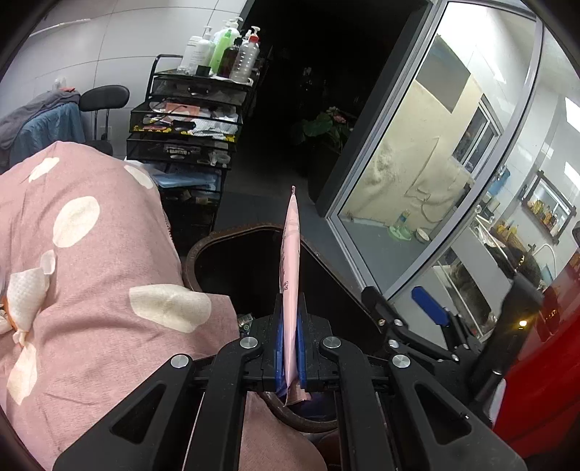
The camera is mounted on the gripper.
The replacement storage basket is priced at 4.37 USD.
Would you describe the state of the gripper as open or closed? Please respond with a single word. Closed
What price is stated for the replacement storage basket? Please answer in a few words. 4.37 USD
how far away is the spot at pixel [120, 293] from the camera in this shot
Reply in plain English. Looks like 127 millimetres.
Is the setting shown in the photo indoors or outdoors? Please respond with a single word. Indoors
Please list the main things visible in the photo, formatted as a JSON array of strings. ["pink cover with pale spots", "black round container", "black tiered rack", "bottles", "black stool", "framed glass panel", "thin pink item"]
